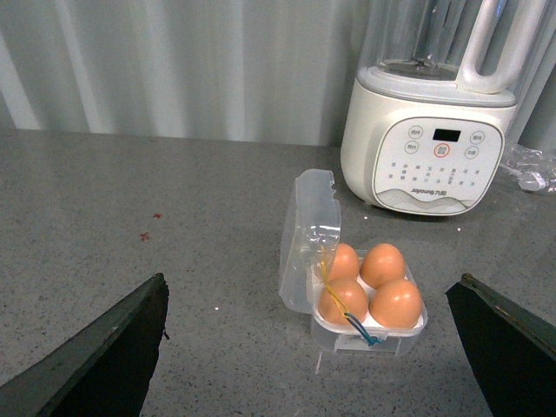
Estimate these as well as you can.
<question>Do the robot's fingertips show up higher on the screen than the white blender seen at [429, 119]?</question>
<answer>No.</answer>
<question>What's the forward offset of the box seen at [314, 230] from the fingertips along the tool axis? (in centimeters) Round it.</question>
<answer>13 cm.</answer>
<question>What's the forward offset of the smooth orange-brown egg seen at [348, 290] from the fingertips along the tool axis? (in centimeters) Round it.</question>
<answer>14 cm.</answer>
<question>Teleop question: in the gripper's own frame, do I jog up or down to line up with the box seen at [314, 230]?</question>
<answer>Down.</answer>
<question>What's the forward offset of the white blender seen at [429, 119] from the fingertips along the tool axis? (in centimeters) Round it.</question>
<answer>33 cm.</answer>
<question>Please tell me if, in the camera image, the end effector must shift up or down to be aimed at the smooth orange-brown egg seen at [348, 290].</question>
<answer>Down.</answer>
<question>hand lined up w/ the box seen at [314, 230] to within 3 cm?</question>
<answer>No.</answer>
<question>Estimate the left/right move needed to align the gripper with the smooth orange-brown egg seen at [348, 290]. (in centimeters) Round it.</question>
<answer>5 cm right.</answer>
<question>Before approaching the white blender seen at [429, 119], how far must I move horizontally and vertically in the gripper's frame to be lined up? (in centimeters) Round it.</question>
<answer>17 cm right, then 4 cm down.</answer>
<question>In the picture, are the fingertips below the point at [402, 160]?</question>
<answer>Yes.</answer>
